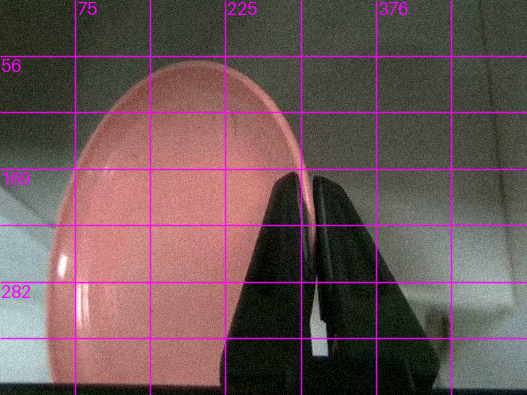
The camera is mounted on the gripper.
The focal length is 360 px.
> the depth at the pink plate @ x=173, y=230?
approximately 18.0 cm
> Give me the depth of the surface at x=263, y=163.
approximately 14.6 cm
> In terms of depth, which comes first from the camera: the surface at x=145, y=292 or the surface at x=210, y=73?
the surface at x=210, y=73
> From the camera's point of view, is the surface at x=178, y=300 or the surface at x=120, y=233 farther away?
the surface at x=120, y=233
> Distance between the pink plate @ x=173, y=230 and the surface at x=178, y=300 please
approximately 3.4 cm
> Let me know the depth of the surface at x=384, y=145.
approximately 36.0 cm
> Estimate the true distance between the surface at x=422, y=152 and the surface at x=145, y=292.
approximately 28.5 cm
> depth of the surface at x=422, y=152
approximately 34.7 cm
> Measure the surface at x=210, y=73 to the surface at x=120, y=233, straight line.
approximately 10.4 cm
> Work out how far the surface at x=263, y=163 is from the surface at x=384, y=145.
approximately 25.0 cm
